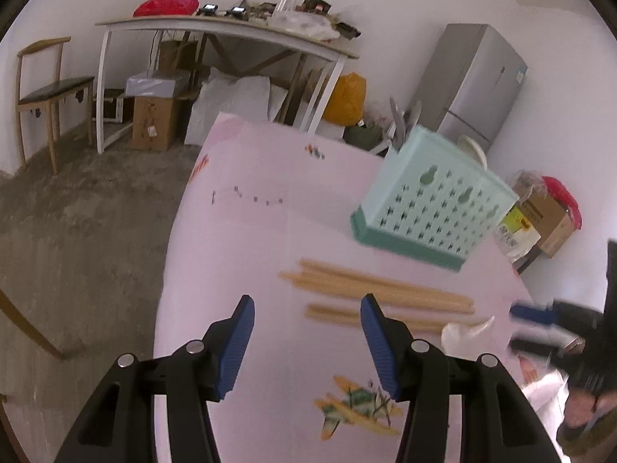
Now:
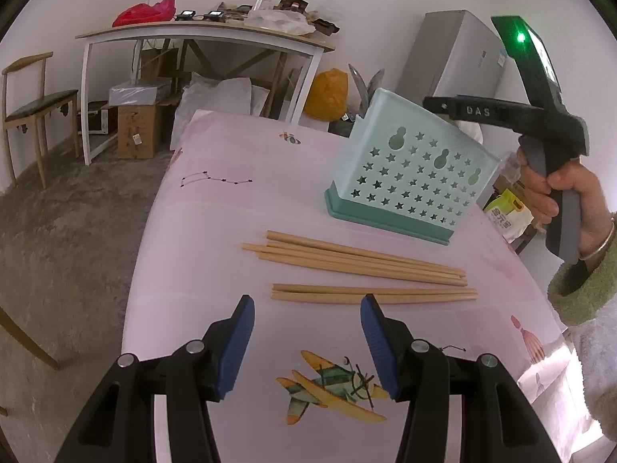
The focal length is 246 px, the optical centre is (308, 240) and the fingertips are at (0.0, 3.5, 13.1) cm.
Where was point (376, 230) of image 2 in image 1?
[398, 258]
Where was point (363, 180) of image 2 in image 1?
[391, 211]
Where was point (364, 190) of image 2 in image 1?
[391, 220]
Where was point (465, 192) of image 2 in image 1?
[482, 225]
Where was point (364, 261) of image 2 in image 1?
[388, 290]
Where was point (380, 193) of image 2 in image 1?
[405, 223]
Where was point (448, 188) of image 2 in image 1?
[467, 221]
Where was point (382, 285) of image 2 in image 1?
[403, 313]
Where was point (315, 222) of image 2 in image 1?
[343, 249]
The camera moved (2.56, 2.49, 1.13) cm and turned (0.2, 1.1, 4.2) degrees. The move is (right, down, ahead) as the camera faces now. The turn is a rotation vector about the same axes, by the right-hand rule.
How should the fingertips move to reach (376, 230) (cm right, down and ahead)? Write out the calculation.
Match in image 1: (398, 258)
Lens distortion: too large to triangulate
Depth ≈ 27.4 cm
Right of the camera ≈ 7.8 cm
Down from the camera ≈ -1.2 cm
Offset = (right, down, depth) − fingertips = (7.8, -1.2, 27.4) − (0.0, 3.5, 13.1) = (7.8, -4.7, 14.3) cm
Would the fingertips close on that exact spot? no
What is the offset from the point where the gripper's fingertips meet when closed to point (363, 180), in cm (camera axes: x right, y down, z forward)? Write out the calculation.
Match in image 1: (391, 211)
Lens distortion: small
Without the rotation = (391, 211) rotated by (-0.2, -1.1, -4.2) degrees = (383, 206)
Shift in y = 206 − 180 = 26 px
Pixels from centre = 206 − 240 = -34 px
Depth = (focal length × move down − pixels from centre × move ahead) / shift = (246 × 2.49 − (-34) × 1.13) / 26 = (612.54 − (-38.42)) / 26 = 650.96 / 26 = 25.0 cm
Right of the camera ≈ 5.8 cm
Down from the camera ≈ -6.3 cm
Offset = (right, down, depth) − fingertips = (5.8, -6.3, 25.0) − (0.0, 3.5, 13.1) = (5.8, -9.8, 11.9) cm
Would the fingertips close on that exact spot? no
